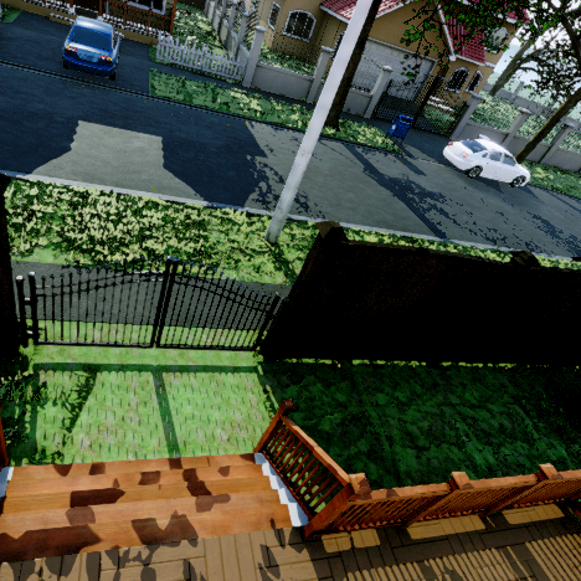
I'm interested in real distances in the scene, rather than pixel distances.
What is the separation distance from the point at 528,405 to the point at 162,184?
29.9 ft

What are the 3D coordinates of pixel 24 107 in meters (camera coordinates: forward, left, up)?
(10.02, 7.36, 5.06)

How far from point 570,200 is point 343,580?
24.2 metres

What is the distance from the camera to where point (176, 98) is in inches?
561

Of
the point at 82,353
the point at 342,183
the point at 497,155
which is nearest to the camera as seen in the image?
the point at 82,353

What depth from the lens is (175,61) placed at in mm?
16833

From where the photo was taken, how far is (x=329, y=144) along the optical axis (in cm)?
1625

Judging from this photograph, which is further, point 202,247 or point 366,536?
point 202,247

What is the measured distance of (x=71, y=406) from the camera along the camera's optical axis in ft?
15.4

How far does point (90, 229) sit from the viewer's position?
725 centimetres

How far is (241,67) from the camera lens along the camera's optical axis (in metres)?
17.8

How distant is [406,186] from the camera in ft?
50.5

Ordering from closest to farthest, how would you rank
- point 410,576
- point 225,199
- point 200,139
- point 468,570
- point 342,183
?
point 410,576, point 468,570, point 225,199, point 200,139, point 342,183

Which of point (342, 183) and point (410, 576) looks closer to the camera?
point (410, 576)

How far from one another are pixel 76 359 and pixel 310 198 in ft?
27.6

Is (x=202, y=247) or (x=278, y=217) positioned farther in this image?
(x=278, y=217)

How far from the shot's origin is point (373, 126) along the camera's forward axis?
66.5ft

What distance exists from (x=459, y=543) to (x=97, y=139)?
36.8ft

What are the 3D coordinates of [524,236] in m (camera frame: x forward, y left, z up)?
(15.56, -8.48, 2.03)

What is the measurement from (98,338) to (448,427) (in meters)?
5.64

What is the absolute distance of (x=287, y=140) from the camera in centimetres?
1493

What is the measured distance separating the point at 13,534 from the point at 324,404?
164 inches

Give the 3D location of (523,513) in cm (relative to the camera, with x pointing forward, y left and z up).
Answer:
(508, -267, -258)
